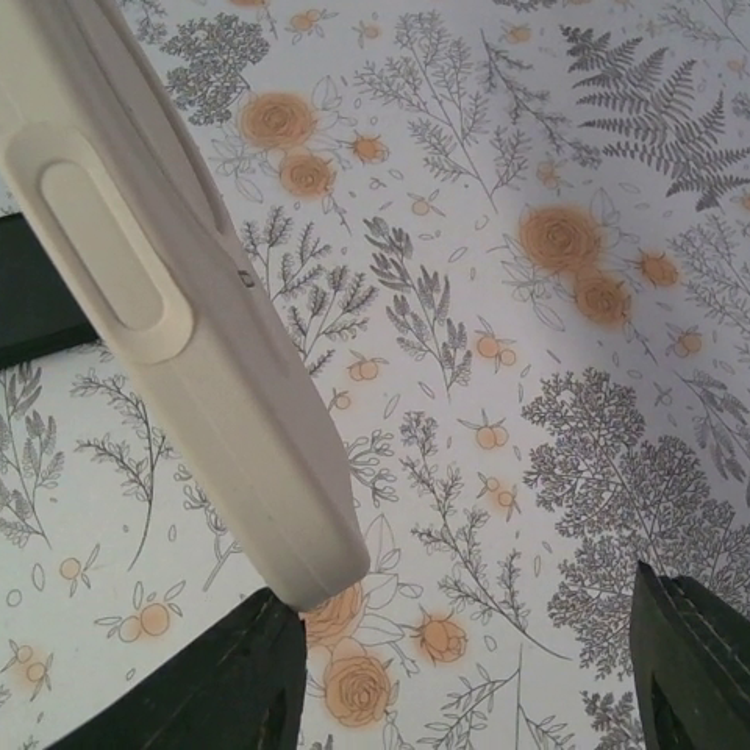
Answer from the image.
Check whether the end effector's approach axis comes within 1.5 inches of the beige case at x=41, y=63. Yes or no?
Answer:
no
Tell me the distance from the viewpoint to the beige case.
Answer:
2.7 inches
